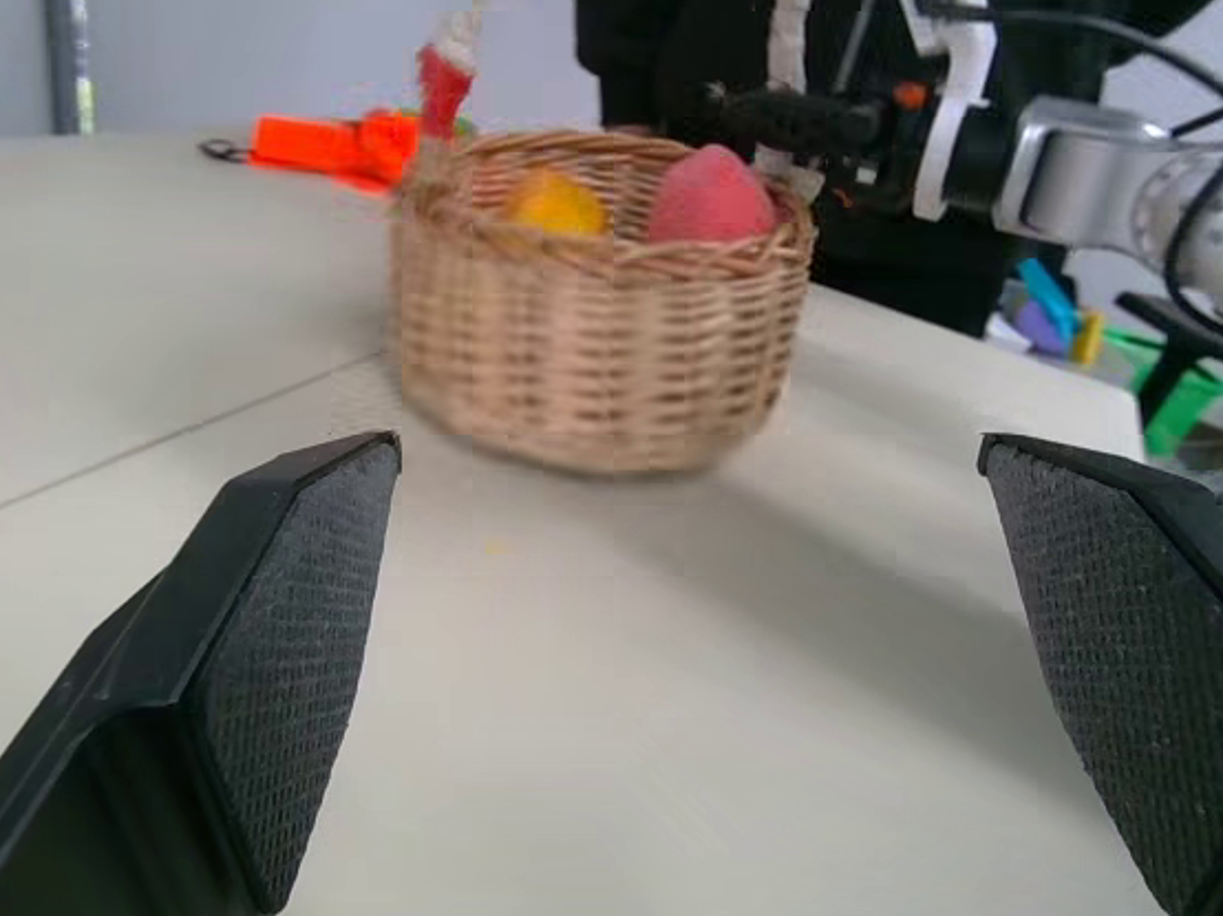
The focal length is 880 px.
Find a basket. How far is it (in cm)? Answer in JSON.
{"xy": [610, 354], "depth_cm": 34.4}
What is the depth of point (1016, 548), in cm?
9.6
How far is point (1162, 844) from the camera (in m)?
0.070
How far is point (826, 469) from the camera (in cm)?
42.9
